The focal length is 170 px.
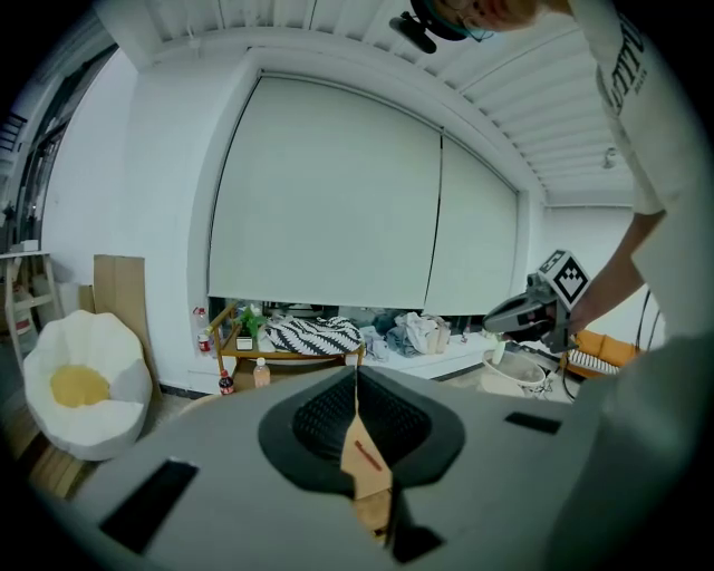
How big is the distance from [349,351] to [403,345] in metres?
0.771

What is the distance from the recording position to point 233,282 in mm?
997

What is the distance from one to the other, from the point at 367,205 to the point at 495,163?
200.6 cm

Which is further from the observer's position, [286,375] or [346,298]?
[346,298]

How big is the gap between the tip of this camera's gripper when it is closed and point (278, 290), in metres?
1.142

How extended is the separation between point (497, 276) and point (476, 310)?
1.992ft

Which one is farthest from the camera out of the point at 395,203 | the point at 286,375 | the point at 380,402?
the point at 395,203

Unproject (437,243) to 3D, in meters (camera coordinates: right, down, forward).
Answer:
(0.754, -0.404, 1.481)

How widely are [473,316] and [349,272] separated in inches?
81.06

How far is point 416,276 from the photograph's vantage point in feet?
4.778

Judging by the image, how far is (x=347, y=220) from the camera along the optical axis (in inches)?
46.36

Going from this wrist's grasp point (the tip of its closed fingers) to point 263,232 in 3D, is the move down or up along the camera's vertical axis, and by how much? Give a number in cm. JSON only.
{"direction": "up", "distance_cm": 41.3}

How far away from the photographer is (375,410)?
3.24 inches

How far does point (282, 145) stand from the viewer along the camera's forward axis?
3.056 feet

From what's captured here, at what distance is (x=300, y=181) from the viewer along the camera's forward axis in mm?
1026

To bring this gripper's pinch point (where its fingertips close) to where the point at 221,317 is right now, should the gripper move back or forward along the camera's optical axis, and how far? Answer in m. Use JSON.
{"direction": "forward", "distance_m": 0.513}

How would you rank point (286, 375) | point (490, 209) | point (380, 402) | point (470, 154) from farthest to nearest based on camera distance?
point (490, 209) → point (470, 154) → point (286, 375) → point (380, 402)

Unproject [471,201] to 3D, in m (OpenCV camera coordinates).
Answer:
(1.268, -0.955, 1.563)

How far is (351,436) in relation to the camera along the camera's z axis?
52.1 centimetres

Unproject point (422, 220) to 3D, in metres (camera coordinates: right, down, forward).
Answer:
(0.569, -0.587, 1.385)

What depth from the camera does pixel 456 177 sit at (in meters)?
1.447

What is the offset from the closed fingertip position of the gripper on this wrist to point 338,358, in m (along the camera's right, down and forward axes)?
(-0.141, 0.443, 0.989)

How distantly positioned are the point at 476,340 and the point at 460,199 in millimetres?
1708

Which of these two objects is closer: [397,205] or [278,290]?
[278,290]

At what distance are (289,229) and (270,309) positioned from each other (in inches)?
25.63

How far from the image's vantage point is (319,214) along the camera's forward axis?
111.0cm
